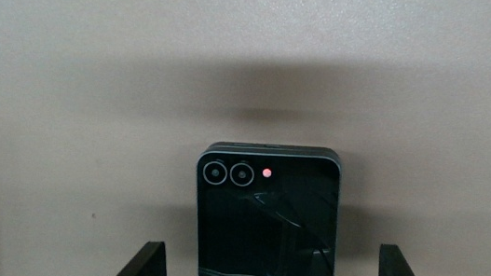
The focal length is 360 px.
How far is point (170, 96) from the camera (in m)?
0.184
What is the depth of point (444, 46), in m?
0.174
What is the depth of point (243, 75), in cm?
18.1
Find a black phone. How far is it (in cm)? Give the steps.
Location: (267, 195)
Edges: (198, 219), (336, 226)
Size in pixels = sqrt((336 - 198)^2 + (226 - 219)^2) = 138 px
Actual size: about 6.9 cm
Depth = focal length * actual size / size in pixels = 360 * 6.9 / 138 = 18.0 cm
